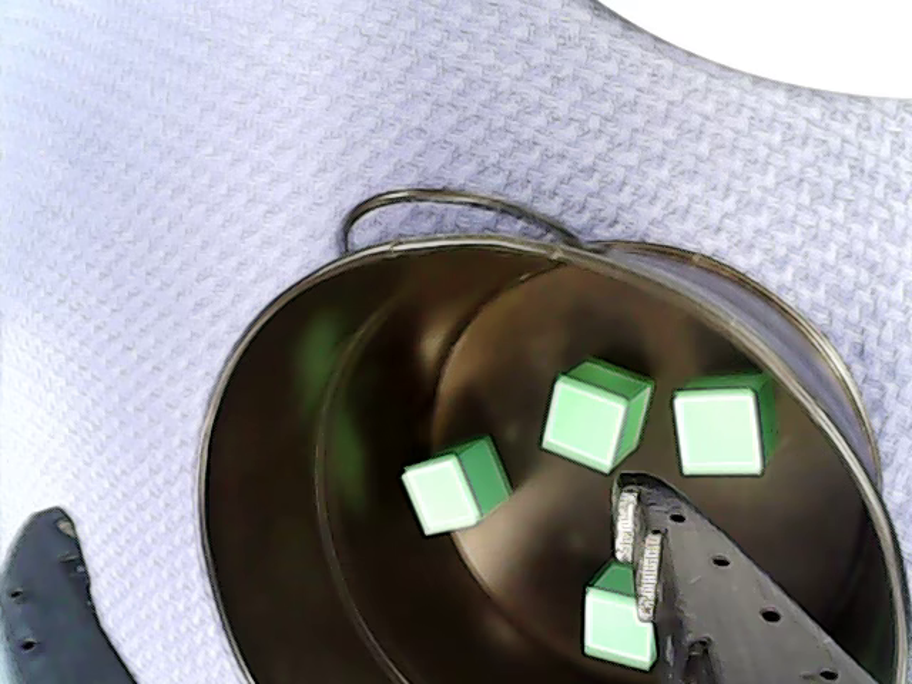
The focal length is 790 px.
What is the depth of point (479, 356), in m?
0.28
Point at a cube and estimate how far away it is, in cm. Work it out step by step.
Pixel: (600, 399)
Edges: (577, 462), (614, 366)
Span in the image = √((614 − 577)² + (462 − 366)²) = 103 px
Actual span ≈ 3.2 cm
Depth = focal length × actual span / span in the image = 790 × 3.2 / 103 = 24.5 cm
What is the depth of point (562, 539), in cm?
27.6
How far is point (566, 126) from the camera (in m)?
0.23
